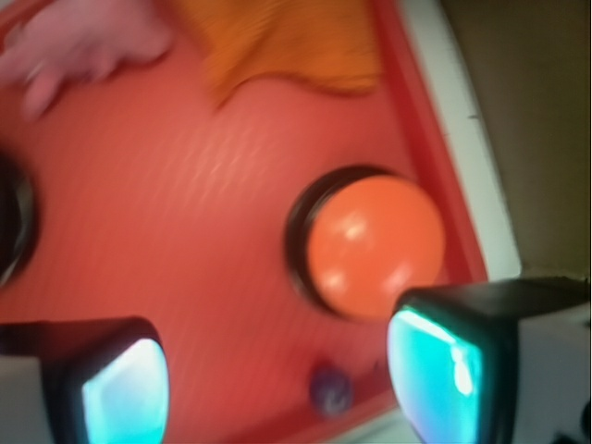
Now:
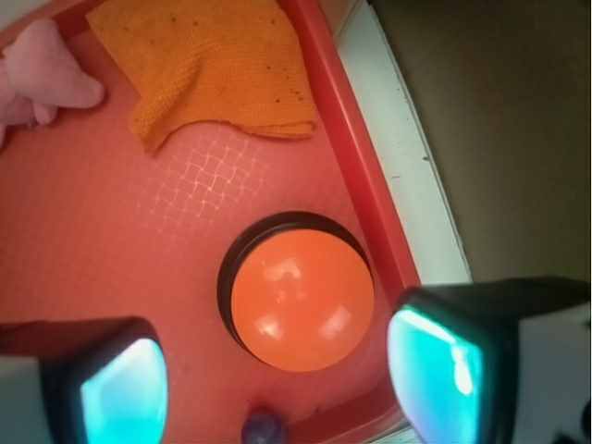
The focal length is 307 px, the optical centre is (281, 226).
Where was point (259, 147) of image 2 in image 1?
[324, 101]
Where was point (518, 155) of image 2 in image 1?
[568, 108]
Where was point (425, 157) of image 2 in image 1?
[473, 115]
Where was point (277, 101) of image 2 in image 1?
[349, 52]
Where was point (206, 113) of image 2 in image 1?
[276, 64]
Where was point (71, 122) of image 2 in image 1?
[132, 73]
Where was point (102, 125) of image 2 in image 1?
[165, 76]
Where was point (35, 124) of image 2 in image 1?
[93, 73]
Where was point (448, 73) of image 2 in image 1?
[501, 34]
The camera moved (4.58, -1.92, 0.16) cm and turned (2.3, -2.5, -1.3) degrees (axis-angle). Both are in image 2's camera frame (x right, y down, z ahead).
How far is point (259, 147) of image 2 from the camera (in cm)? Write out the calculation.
Match in image 1: (324, 101)
Lens distortion: small
Corrected for the turn = (324, 101) rotated by (-2.3, 2.5, 1.3) degrees = (340, 115)
Disparity in x = 340 − 259 = 81 px
Pixels from centre = 340 − 281 = 59 px
Depth = (focal length × move right − pixels from centre × move ahead) / disparity = (307 × 4.58 − 59 × 0.16) / 81 = (1406.06 − 9.44) / 81 = 1396.62 / 81 = 17.2 cm
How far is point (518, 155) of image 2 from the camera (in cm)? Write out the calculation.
Match in image 1: (568, 108)
Lens distortion: too large to triangulate
Depth by eye ≈ 13.4 cm
